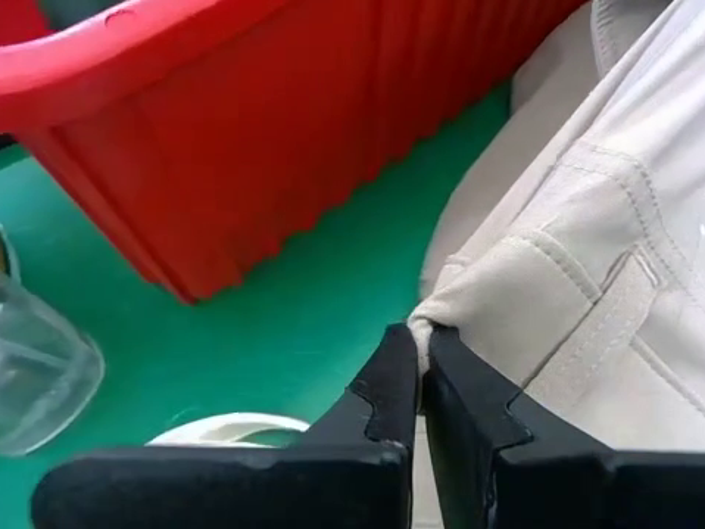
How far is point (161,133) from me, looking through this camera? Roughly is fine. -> 19 cm.
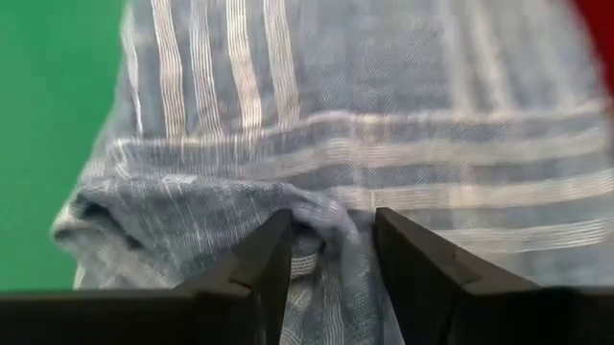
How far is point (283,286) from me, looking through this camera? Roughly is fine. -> 8 cm.
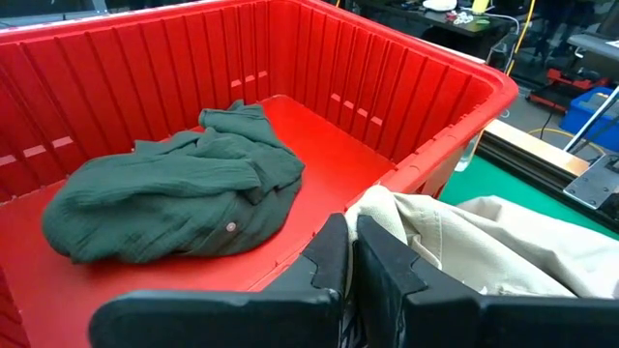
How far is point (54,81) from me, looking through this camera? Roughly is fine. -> 38 cm.
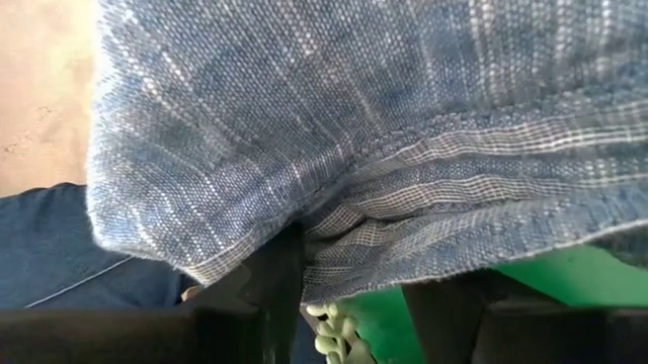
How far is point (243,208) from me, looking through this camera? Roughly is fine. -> 8 cm.
